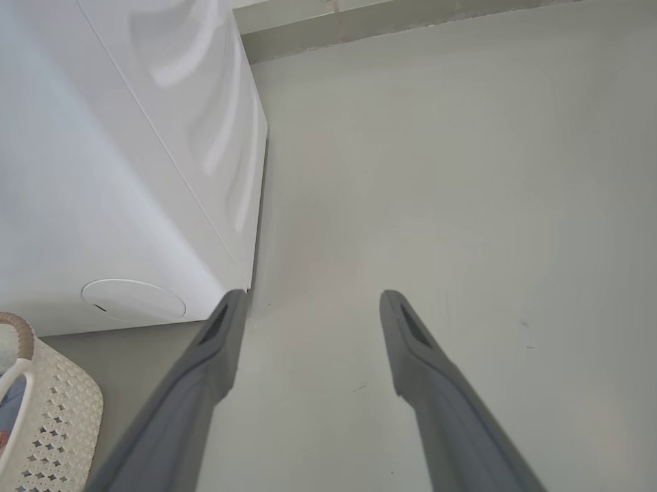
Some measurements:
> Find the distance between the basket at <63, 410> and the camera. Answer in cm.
29.5 cm, roughly.
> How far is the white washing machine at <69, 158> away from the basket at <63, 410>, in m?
Close to 0.247 m.
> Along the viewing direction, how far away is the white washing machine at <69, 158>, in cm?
The depth is 20.2 cm.
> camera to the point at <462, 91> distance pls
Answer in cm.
It's about 59.2 cm away.
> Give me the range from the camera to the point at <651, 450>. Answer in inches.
It's roughly 10.9 in from the lens.
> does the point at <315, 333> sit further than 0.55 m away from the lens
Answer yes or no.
no
